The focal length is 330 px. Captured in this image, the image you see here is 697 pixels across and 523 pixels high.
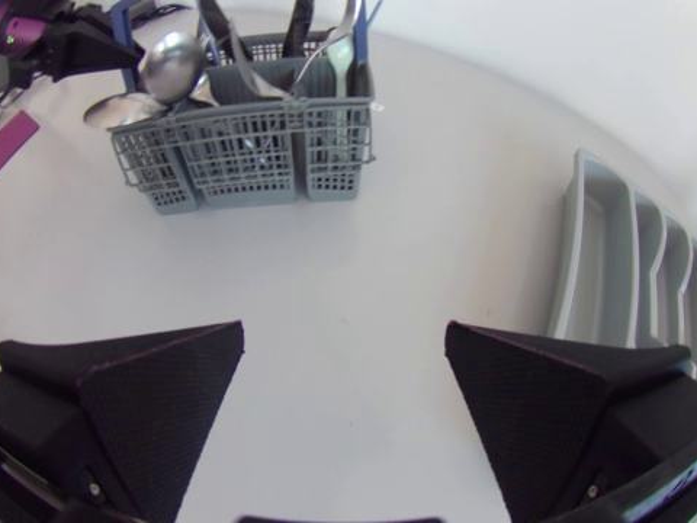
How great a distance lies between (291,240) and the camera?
0.966 feet

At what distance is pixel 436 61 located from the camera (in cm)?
49.9

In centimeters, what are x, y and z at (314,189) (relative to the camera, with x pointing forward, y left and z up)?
(30.5, 3.2, 6.8)

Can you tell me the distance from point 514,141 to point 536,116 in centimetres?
11.1

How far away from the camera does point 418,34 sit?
525 mm

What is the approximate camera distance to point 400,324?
0.260 metres

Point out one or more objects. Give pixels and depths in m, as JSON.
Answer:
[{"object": "basket", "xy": [247, 146], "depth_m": 0.252}, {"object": "organizer", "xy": [630, 276], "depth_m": 0.233}]

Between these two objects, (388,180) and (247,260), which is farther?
(388,180)

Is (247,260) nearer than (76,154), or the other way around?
(247,260)

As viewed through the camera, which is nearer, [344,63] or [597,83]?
[344,63]

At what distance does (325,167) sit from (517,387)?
252 millimetres

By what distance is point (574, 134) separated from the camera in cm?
42.8

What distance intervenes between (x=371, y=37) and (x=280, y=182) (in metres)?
0.453

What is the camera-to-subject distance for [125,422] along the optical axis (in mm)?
46

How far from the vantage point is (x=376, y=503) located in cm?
18.9

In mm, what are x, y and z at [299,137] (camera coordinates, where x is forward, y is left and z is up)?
(257, 40, 102)

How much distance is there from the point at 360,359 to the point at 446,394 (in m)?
0.072

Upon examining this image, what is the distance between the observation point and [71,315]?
237 millimetres
